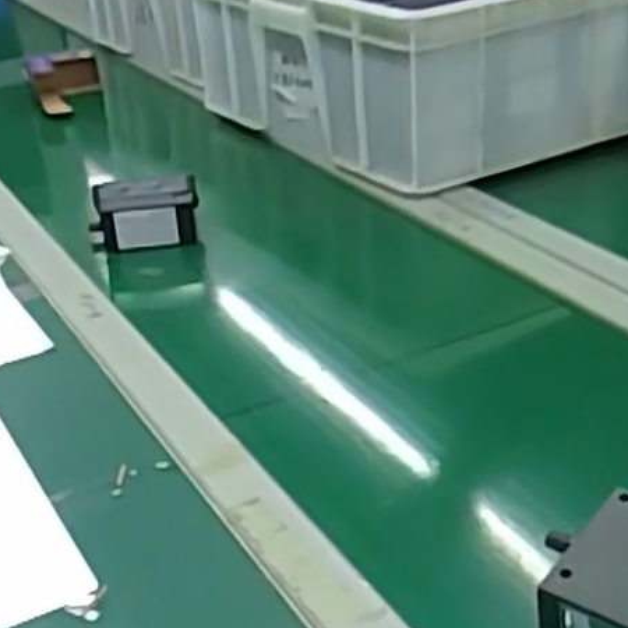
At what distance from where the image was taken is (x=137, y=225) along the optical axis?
993 millimetres

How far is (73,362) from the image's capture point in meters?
0.802

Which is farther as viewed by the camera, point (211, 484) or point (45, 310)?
point (45, 310)

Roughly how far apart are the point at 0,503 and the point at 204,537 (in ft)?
0.875

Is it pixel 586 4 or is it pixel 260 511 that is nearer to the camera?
pixel 260 511

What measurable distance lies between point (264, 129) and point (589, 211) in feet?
1.252

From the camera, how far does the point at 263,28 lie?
118.9cm

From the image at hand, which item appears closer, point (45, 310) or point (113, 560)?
point (113, 560)

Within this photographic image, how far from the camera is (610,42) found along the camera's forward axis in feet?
3.687

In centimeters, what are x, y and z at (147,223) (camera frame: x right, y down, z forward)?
(-15.1, -8.1, 99.4)

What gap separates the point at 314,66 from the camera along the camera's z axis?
1142 millimetres

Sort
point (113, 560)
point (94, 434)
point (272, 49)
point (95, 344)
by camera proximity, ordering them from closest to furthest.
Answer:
point (113, 560) → point (94, 434) → point (95, 344) → point (272, 49)

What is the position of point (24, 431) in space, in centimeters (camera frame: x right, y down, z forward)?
(-18.6, 7.6, 69.9)

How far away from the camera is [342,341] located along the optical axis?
4.286 feet

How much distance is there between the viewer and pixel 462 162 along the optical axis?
1.057 m

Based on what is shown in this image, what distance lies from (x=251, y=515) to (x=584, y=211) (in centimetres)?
64.6

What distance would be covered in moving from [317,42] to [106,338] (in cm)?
42.4

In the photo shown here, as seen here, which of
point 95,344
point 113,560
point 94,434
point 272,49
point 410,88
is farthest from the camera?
point 272,49

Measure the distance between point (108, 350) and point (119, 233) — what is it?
190mm

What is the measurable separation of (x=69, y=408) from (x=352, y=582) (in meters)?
0.265

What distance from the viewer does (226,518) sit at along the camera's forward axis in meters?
0.615

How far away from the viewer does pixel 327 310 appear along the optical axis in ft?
4.030

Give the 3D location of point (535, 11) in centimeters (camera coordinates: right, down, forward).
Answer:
(20.9, -28.5, 105.1)
